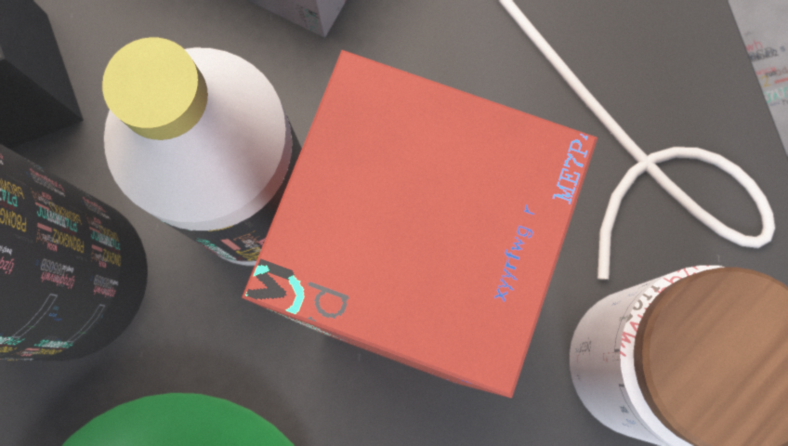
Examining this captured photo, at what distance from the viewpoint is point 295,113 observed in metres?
0.420

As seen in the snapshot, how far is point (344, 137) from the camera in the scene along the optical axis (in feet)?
0.660

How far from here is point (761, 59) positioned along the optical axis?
1214 millimetres

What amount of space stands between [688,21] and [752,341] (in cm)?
21.9

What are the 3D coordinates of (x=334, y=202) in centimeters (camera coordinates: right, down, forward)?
(-1.6, -0.5, 19.8)

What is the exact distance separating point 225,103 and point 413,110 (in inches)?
3.58

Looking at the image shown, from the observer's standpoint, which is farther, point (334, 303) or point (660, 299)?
point (660, 299)

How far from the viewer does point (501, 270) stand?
194mm

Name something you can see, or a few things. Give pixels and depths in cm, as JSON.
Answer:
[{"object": "bottle", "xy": [199, 143], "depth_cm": 26.1}]

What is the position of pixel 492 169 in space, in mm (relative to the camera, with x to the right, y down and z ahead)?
(26, -14, 199)

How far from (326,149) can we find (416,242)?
0.034 metres

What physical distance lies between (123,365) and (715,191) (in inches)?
12.83

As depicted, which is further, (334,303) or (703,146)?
(703,146)

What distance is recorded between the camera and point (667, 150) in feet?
1.342

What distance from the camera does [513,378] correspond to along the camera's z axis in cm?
18.9

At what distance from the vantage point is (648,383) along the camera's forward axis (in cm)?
27.8

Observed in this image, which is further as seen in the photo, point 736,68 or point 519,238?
point 736,68

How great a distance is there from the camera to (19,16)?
381 mm
